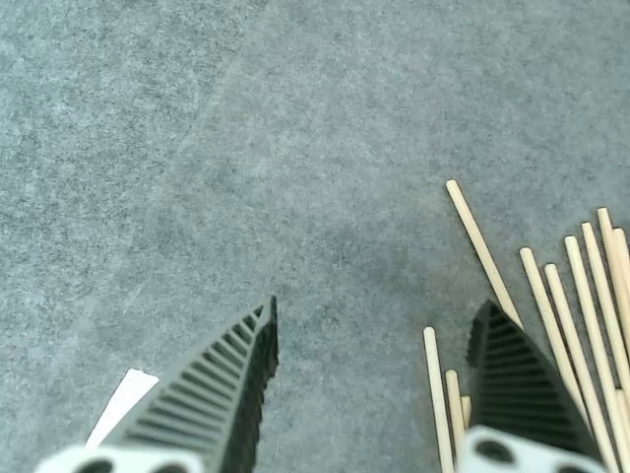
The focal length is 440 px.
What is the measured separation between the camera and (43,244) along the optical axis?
225 mm

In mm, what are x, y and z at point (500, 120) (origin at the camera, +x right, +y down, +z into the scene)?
(105, -66, 251)

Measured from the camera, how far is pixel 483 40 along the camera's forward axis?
25.6 cm

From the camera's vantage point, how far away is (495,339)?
4.12 inches

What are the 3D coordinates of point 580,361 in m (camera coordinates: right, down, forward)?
(0.141, 0.065, 0.235)

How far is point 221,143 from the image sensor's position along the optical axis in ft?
0.780

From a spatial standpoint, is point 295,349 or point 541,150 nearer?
point 295,349

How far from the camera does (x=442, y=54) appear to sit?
253mm

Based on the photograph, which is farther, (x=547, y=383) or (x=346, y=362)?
(x=346, y=362)

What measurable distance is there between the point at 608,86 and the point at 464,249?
132mm

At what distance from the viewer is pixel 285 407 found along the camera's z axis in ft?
0.736

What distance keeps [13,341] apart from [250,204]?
0.440 feet

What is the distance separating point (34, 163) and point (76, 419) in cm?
13.0

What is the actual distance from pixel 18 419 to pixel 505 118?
29.7 centimetres

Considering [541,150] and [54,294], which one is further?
[541,150]

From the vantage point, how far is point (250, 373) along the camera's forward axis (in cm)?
9.8

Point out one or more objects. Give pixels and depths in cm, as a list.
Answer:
- pale wooden chopsticks [559,299]: 23.8 cm

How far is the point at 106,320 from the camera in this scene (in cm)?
22.3
